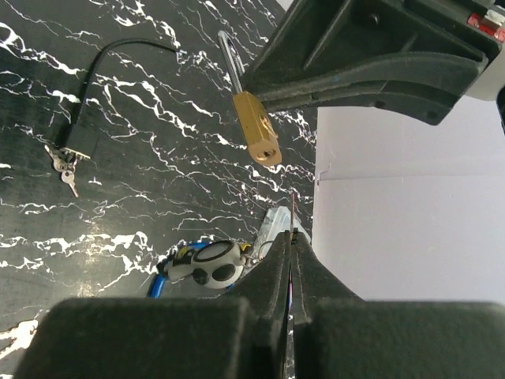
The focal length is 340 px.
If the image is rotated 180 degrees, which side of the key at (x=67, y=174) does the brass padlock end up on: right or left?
left
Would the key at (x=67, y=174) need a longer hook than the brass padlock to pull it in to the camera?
yes
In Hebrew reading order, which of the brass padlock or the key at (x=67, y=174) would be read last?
the key
